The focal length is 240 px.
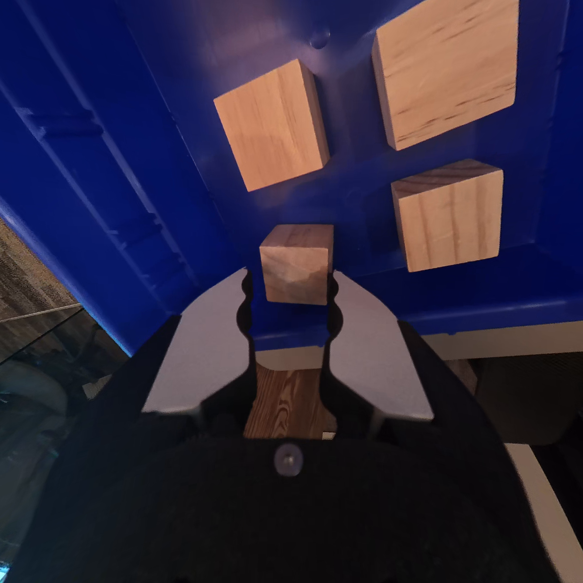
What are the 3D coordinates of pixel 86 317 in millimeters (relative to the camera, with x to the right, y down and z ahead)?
(-1297, 164, 1546)

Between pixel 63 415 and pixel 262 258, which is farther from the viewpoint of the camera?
pixel 63 415

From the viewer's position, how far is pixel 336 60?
0.117 metres

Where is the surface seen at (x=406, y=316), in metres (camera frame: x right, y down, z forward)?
(0.063, 0.014, 0.133)

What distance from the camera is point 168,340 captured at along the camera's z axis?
0.265 feet

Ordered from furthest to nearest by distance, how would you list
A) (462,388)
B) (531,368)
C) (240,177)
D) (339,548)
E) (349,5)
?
(531,368) → (240,177) → (349,5) → (462,388) → (339,548)

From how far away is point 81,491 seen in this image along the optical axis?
47mm

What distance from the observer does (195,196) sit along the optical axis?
0.507 feet

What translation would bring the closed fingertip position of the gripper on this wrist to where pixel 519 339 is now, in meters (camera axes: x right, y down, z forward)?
(0.169, 0.045, 0.036)

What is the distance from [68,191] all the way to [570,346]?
1.008 ft

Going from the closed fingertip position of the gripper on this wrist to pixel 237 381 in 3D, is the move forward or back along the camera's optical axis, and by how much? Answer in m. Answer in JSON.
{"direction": "back", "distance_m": 0.075}

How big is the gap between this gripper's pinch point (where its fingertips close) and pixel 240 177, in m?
0.072

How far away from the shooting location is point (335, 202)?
15.2 cm

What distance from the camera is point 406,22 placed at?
0.080m

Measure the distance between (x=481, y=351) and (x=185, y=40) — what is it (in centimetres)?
27.6

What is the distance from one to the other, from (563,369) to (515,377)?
0.038 meters

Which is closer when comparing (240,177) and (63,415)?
(240,177)

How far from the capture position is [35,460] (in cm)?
141.2

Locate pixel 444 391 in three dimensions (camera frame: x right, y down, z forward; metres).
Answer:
(0.042, 0.028, 0.068)

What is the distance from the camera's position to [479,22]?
77 millimetres

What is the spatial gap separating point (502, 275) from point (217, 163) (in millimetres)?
177

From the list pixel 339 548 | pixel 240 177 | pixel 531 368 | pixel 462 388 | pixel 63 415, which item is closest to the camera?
pixel 339 548

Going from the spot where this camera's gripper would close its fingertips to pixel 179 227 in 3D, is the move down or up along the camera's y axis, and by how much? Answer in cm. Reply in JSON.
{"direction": "up", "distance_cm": 2.7}

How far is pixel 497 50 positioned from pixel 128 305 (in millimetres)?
168

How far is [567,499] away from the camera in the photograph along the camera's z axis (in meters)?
0.359

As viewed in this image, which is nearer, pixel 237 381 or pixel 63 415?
pixel 237 381

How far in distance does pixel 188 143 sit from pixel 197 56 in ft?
0.137
